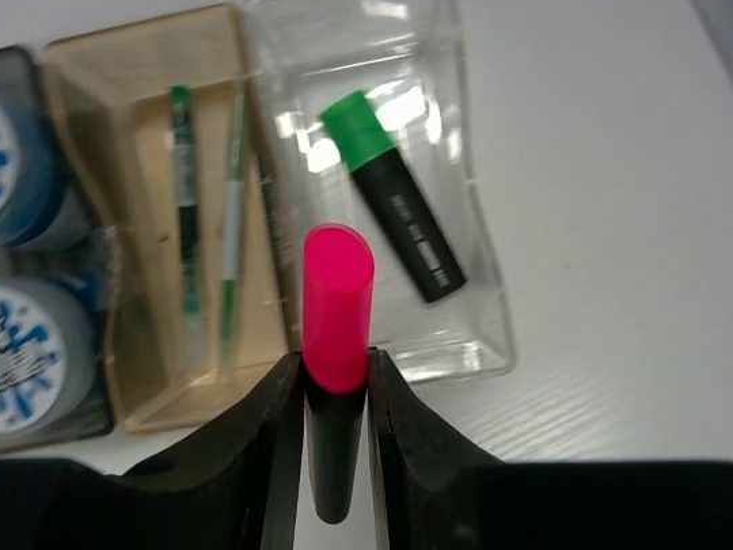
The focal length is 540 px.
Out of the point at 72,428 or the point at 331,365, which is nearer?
the point at 331,365

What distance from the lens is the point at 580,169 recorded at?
27.4cm

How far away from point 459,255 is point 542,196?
0.052 meters

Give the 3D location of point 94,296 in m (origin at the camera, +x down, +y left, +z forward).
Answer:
(0.009, 0.118, 0.229)

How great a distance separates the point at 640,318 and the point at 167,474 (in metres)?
0.266

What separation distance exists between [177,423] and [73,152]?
118mm

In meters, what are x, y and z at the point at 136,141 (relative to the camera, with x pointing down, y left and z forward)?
(-0.067, 0.116, 0.269)

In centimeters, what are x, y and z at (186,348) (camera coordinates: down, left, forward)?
(3.8, 9.3, 27.3)

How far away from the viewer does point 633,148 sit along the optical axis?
0.899 feet

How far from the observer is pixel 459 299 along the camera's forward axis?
27.2 cm

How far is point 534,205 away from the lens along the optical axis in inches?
10.81

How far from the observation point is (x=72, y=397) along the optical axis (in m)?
0.209

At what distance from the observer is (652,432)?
0.274 meters

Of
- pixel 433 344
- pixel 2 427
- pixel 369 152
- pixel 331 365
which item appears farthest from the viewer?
pixel 433 344

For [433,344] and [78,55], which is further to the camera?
[433,344]

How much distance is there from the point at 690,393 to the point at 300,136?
23.8cm

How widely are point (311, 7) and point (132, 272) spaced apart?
0.158m

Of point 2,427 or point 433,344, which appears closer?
point 2,427

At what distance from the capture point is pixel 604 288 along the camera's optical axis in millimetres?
275

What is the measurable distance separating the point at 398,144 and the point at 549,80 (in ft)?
0.271

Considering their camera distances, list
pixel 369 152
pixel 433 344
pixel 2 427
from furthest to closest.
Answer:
1. pixel 433 344
2. pixel 369 152
3. pixel 2 427

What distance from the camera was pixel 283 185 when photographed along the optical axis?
0.787 feet

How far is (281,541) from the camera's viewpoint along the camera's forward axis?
8.2 centimetres
